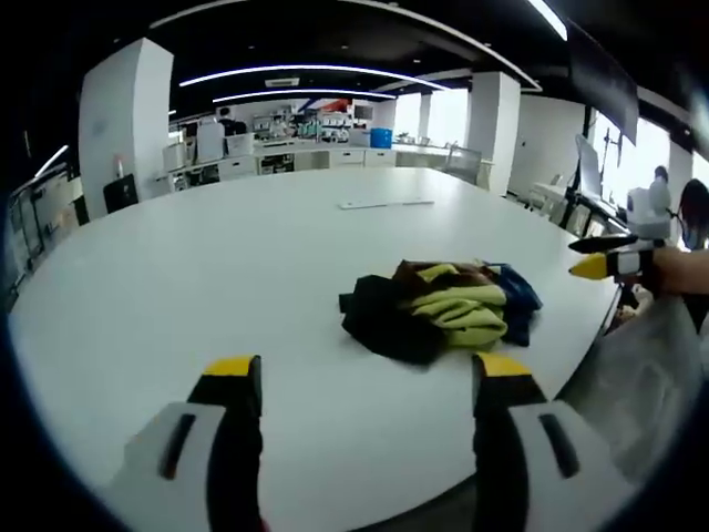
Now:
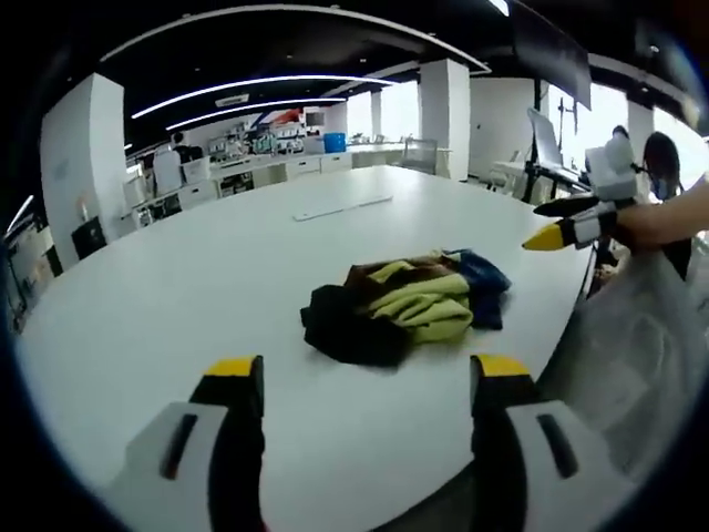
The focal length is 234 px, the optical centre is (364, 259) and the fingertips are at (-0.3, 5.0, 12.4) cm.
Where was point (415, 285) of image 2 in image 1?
[458, 289]
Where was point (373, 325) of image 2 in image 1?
[412, 322]
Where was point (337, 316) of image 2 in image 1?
[379, 308]
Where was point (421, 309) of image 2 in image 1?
[461, 314]
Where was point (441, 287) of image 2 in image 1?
[481, 296]
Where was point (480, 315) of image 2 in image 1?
[512, 329]
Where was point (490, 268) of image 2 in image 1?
[525, 286]
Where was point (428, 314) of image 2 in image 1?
[466, 319]
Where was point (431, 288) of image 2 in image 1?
[472, 295]
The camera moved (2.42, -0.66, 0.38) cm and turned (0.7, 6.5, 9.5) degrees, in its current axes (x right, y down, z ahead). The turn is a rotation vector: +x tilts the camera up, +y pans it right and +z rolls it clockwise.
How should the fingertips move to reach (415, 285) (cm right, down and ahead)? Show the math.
Match in image 1: (458, 289)
Lens distortion: too large to triangulate
Depth ≈ 24.6 cm
Right of the camera = (x - centre x) × depth / focal length = (415 - 364) × 24.6 / 234 = 5.4 cm
Down from the camera = (y - centre y) × depth / focal length = (285 - 259) × 24.6 / 234 = 2.7 cm
From the fingertips = (right, down, depth) - fingertips = (5.4, 2.7, 24.6) - (-0.3, 5.0, 12.4) = (5.7, -2.3, 12.2) cm
Between the fingers? no
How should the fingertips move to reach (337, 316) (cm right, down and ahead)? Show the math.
Match in image 1: (379, 308)
Lens distortion: small
Corrected for the turn = (379, 308) rotated by (-0.7, -6.5, -9.5) degrees = (361, 310)
Parallax in x = 361 - 337 = 24 px
Pixels from centre = 361 - 364 = -3 px
Depth = (focal length × move right - pixels from centre × move ahead) / parallax = (234 × 2.42 - (-3) × 0.38) / 24 = (566.28 - (-1.14)) / 24 = 567.42 / 24 = 23.6 cm
Right of the camera ≈ -2.8 cm
Down from the camera ≈ 5.9 cm
From the fingertips = (right, down, depth) - fingertips = (-2.8, 5.9, 23.6) - (-0.3, 5.0, 12.4) = (-2.5, 0.9, 11.2) cm
Between the fingers? no
